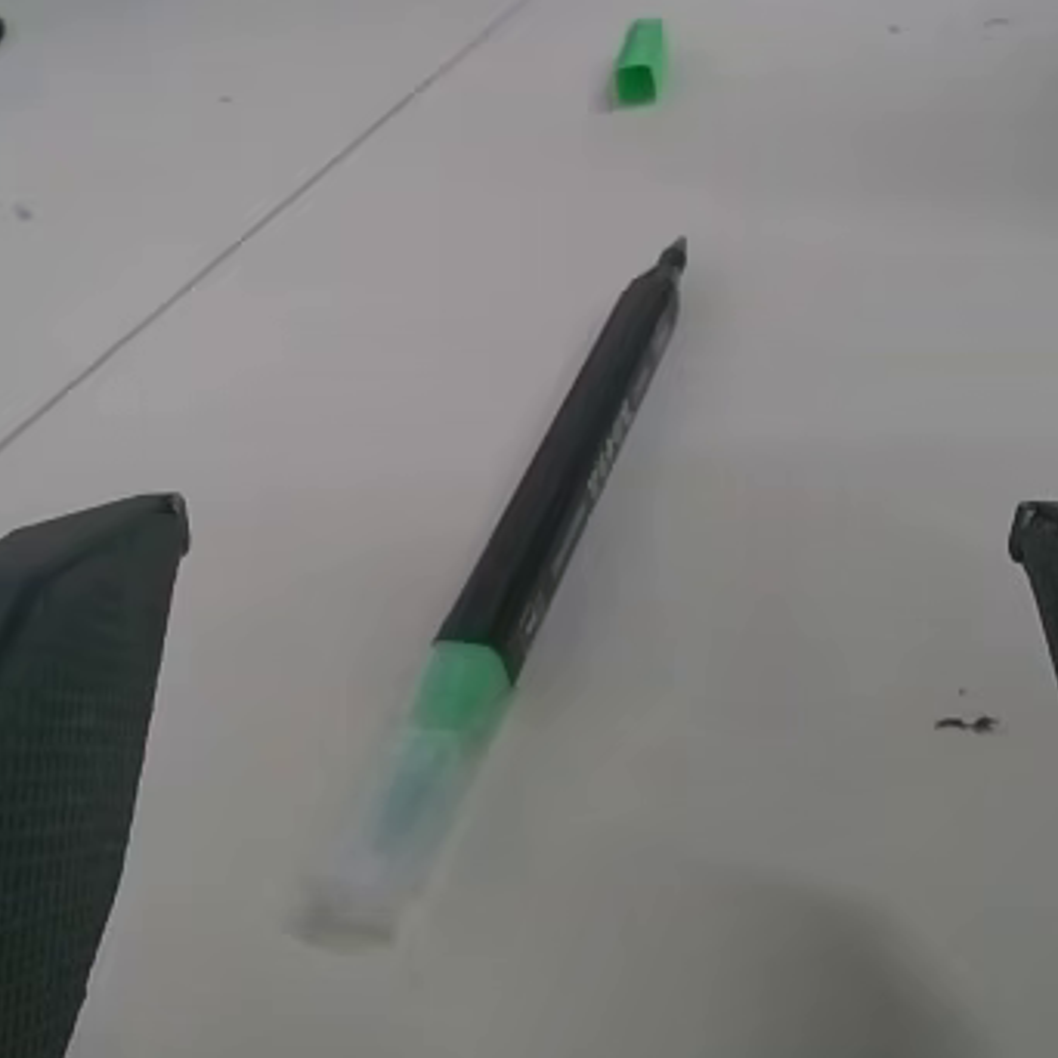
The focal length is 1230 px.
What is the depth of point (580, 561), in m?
0.172
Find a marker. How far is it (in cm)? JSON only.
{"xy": [375, 873], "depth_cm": 13.8}
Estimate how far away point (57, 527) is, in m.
0.087
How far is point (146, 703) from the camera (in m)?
0.094
